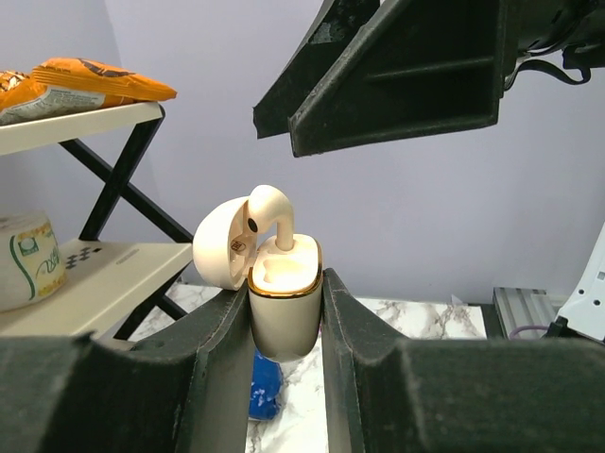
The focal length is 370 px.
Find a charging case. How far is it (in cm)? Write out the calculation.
Location: (285, 278)
Opposite edges: (218, 206), (317, 333)
Apparent size = sqrt((317 - 218)^2 + (333 - 206)^2) = 161 px
Real size ≈ 5.1 cm
Depth = focal length * real size / apparent size = 370 * 5.1 / 161 = 11.7 cm
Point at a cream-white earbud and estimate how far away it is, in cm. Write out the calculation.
Location: (269, 207)
Opposite edges: (249, 218), (293, 218)
Apparent size = 293 - 249 = 44 px
Real size ≈ 1.6 cm
Depth = focal length * real size / apparent size = 370 * 1.6 / 44 = 13.5 cm
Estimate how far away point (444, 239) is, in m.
0.727
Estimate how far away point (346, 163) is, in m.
0.720
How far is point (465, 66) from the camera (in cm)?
13.7
